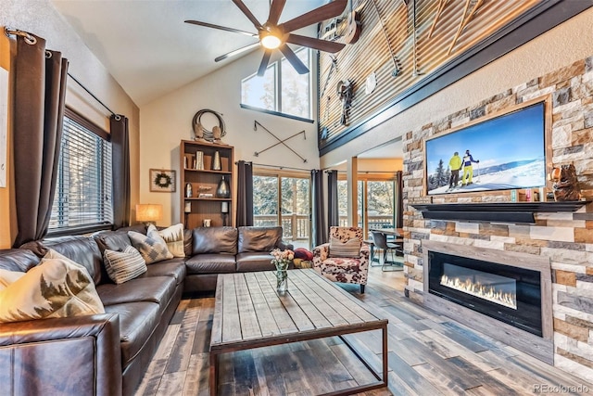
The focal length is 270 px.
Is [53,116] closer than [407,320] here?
Yes

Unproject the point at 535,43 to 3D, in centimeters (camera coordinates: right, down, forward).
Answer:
(191, -124, 217)

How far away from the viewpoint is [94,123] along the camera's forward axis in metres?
3.37

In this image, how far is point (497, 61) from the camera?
2.46 meters

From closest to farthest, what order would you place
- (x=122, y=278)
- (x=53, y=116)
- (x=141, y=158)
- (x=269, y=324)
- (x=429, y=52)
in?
(x=269, y=324) < (x=53, y=116) < (x=122, y=278) < (x=429, y=52) < (x=141, y=158)

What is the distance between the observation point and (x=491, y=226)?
254 centimetres

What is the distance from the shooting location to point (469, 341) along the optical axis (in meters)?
2.41

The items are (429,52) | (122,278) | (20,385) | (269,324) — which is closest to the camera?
(20,385)

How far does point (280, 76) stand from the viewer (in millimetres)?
6363

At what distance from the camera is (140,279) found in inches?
107

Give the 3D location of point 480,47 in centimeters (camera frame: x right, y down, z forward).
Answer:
(175, -143, 257)

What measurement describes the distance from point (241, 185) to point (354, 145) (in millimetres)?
2343

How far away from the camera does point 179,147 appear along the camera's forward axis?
506 cm

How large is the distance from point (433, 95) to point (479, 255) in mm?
1859

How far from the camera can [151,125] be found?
494cm

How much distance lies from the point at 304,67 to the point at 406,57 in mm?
1401

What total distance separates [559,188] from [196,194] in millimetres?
4892

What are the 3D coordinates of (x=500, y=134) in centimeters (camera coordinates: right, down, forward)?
(182, -56, 241)

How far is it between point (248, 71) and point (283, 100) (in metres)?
1.00

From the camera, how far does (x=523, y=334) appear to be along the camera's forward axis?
2238 mm

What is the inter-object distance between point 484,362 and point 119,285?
3.20 metres

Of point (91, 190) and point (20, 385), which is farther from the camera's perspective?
point (91, 190)
